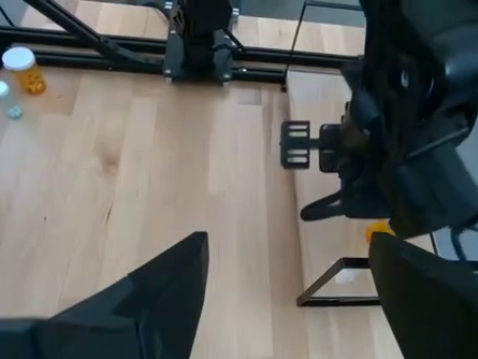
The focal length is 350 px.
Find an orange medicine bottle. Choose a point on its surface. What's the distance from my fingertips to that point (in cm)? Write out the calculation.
Where the fingertips would meet: at (285, 248), depth ~ 10.9 cm
Orange medicine bottle: at (19, 63), depth ~ 54.5 cm
Ahead = object depth - fingertip depth = 54.5 - 10.9 = 43.6 cm
Right of the fingertips ~ -37.9 cm
Down from the fingertips ~ -21.8 cm
Distance = sqrt(ahead**2 + right**2 + down**2) = sqrt(43.6**2 + (-37.9)**2 + (-21.8)**2) = 61.7 cm
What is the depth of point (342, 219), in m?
0.51
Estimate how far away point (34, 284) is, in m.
0.46
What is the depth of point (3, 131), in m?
0.56
